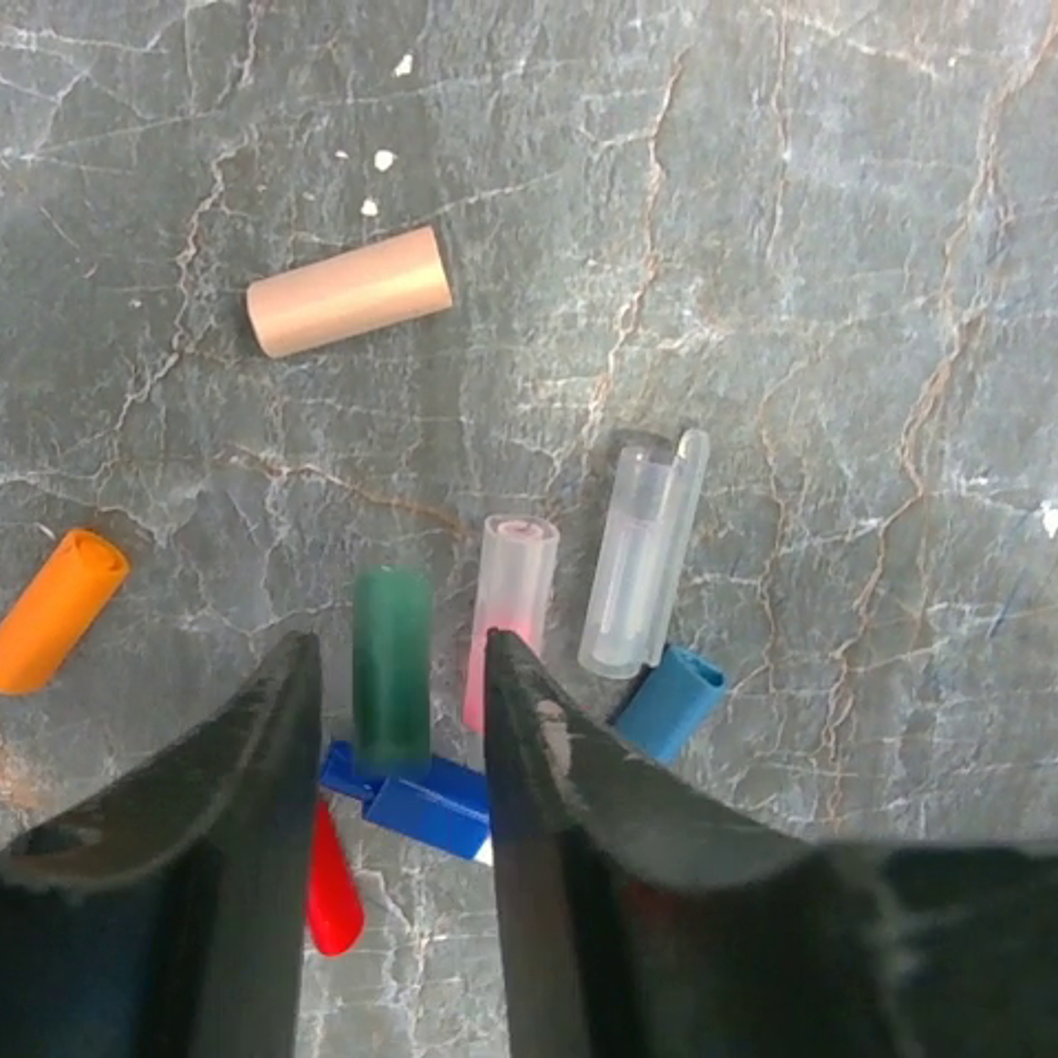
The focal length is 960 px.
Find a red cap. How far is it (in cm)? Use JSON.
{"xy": [338, 920], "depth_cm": 18.7}
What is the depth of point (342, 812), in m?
0.189
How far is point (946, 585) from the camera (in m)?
0.172
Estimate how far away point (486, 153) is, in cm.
14.5
